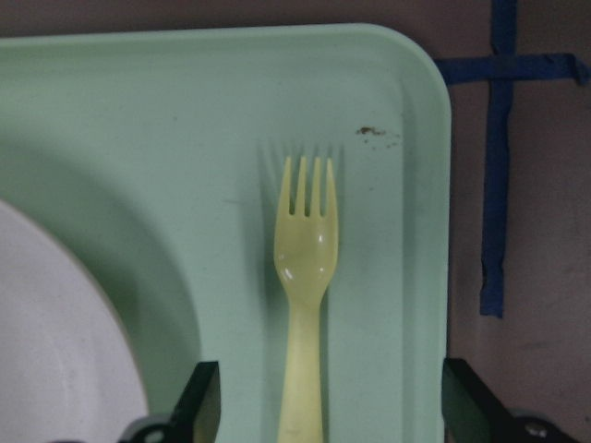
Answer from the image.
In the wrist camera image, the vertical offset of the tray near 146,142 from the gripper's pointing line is 88 millimetres up.
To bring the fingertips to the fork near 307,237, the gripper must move 8 millimetres left, 50 millimetres up and 18 millimetres forward.
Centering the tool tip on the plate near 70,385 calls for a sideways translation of 107 millimetres left.
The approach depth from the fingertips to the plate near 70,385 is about 17 millimetres.
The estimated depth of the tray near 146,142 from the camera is 167 millimetres.
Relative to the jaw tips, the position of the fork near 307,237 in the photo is higher.
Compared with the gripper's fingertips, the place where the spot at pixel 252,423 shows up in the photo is lower.
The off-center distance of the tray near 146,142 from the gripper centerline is 71 millimetres left.
